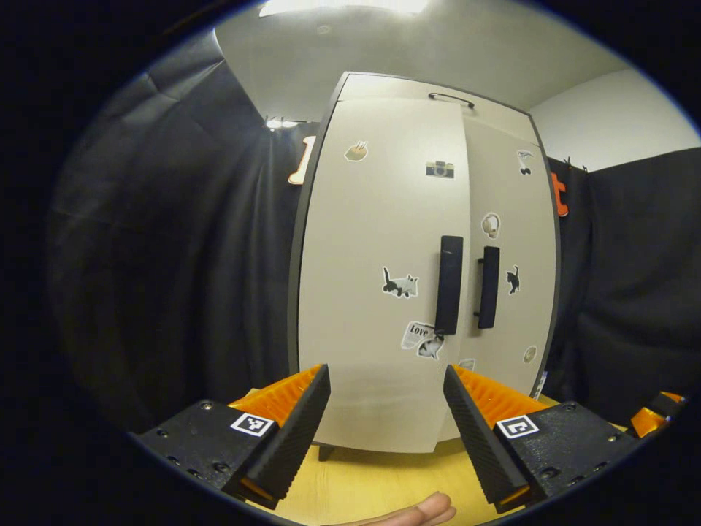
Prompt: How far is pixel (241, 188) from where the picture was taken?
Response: 887 mm

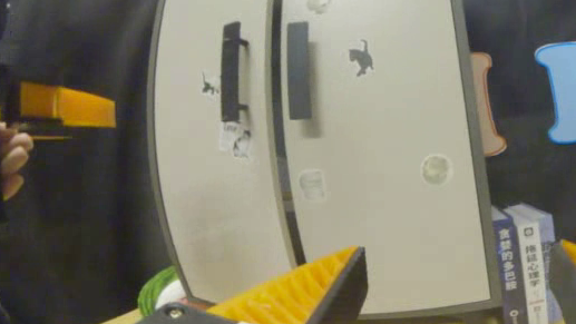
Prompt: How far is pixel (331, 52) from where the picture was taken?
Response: 505 mm

